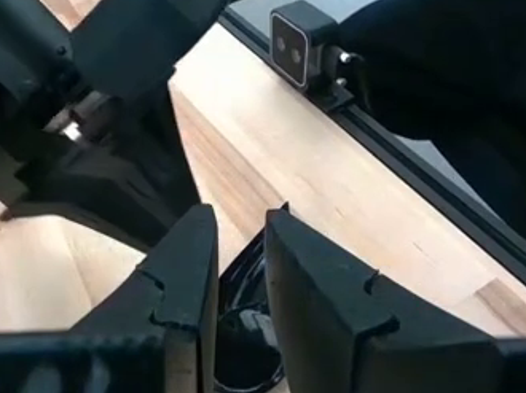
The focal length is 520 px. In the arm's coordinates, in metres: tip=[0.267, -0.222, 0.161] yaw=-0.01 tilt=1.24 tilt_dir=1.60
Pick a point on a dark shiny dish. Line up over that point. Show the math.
Dark shiny dish: pixel (241, 342)
Going straight down, the gripper lands: below the picture
Error right in the picture ≈ -0.007 m
Error up in the picture ≈ 0.051 m
Picture right, in the arm's axes = (cos(yaw), sin(yaw)) = (cos(-0.01), sin(-0.01)) = (1.000, -0.010)
Picture up, in the arm's axes = (-sin(yaw), cos(yaw)) = (0.010, 1.000)
Move = error right × picture right + error up × picture up = -0.007 × (1.000, -0.010) + 0.051 × (0.010, 1.000) = (-0.006, 0.051) m
Goal = tip + move = (0.267, -0.222) + (-0.006, 0.051) = (0.261, -0.171) m
Length of the move = √((-0.006)² + 0.051²) = 0.051 m
Lined up before the move (within 0.02 m)? 0.051 ≥ 0.02, so no
